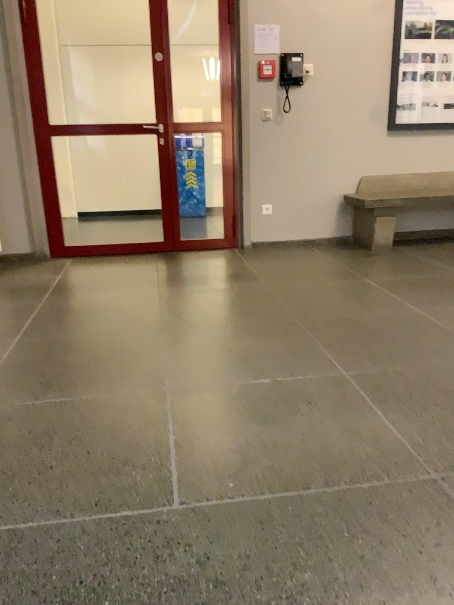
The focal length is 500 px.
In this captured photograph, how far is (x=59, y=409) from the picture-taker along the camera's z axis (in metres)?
1.84

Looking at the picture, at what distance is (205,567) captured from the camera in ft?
3.70

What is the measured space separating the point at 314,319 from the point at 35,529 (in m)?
1.81

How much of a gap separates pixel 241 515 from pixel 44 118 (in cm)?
373

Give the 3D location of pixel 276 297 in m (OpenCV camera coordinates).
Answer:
(0.31, 0.01, 3.11)

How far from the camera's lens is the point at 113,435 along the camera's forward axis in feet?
5.44

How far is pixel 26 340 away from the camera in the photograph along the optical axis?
8.36 ft

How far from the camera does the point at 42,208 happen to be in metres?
4.23

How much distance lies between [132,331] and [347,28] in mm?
3263

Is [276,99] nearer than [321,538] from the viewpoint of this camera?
No

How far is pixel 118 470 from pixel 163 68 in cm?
359

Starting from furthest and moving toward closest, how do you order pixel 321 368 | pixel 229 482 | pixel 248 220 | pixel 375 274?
pixel 248 220 → pixel 375 274 → pixel 321 368 → pixel 229 482

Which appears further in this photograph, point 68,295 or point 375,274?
point 375,274

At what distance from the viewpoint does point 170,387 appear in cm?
198

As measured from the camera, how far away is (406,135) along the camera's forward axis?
4473mm

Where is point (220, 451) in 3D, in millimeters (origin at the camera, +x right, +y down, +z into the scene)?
(-19, 483, 1561)

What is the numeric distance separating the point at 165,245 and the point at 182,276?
3.03 feet

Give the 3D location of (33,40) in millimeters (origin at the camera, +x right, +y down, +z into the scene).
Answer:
(-1492, -1978, 3893)

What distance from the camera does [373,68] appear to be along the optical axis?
14.2ft

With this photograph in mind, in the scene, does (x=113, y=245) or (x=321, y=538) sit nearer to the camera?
(x=321, y=538)

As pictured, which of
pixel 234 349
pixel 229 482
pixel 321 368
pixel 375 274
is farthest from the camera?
pixel 375 274

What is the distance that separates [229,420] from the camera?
174 centimetres

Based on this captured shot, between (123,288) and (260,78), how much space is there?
7.12ft
